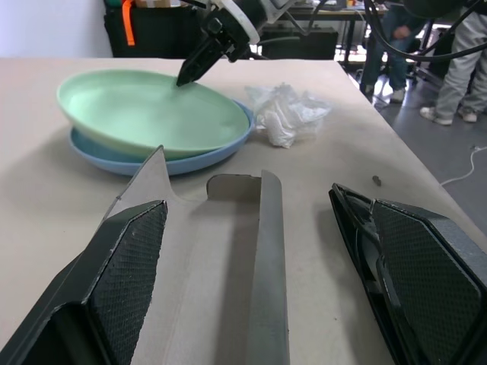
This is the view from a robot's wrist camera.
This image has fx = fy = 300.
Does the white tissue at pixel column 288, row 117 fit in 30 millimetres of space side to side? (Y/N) N
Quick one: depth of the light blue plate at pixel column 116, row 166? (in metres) 0.236 metres
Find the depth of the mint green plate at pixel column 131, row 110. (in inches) 12.4 inches
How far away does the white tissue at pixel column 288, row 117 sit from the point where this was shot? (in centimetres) 31.0 centimetres
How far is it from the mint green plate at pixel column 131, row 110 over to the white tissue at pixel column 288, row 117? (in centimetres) 16.5 centimetres
